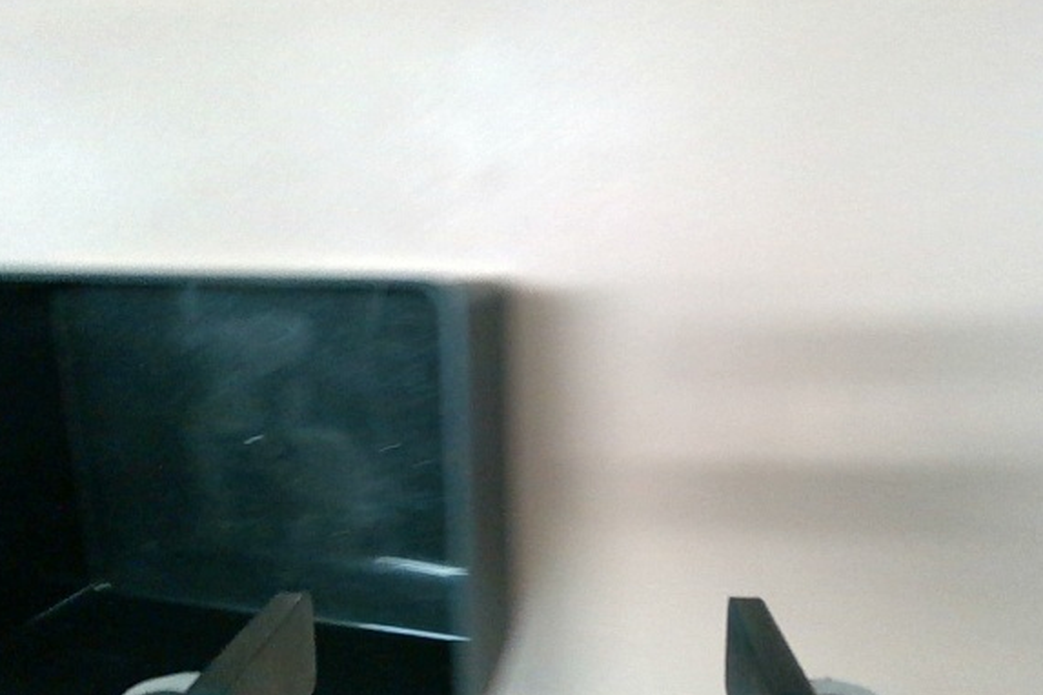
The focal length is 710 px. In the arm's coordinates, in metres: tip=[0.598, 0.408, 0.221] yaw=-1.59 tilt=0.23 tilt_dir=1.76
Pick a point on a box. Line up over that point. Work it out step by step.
Box: at (212, 446)
Spot straight below the gripper: (644, 402)
Gap right in the image ≈ -0.262 m
Gap up in the image ≈ -0.034 m
Image right, in the arm's axes = (cos(yaw), sin(yaw)) = (cos(-1.59), sin(-1.59)) = (-0.019, -1.000)
Image up, in the arm's axes = (-sin(yaw), cos(yaw)) = (1.000, -0.019)
Move = gap right × image right + gap up × image up = -0.262 × (-0.019, -1.000) + (-0.034) × (1.000, -0.019) = (-0.029, 0.263) m
Goal = tip + move = (0.598, 0.408) + (-0.029, 0.263) = (0.569, 0.671) m
Length of the move = √((-0.029)² + 0.263²) = 0.265 m
Lined up already (within 0.02 m)? 0.265 ≥ 0.02, so no
